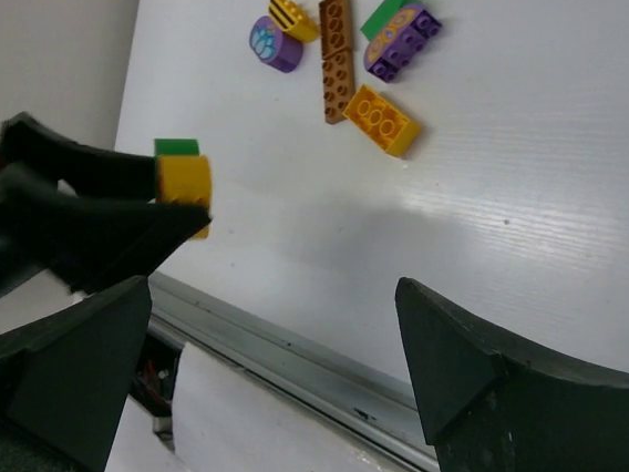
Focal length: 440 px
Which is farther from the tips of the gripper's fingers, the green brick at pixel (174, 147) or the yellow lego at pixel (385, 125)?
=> The yellow lego.
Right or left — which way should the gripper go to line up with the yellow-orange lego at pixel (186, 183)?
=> Left.
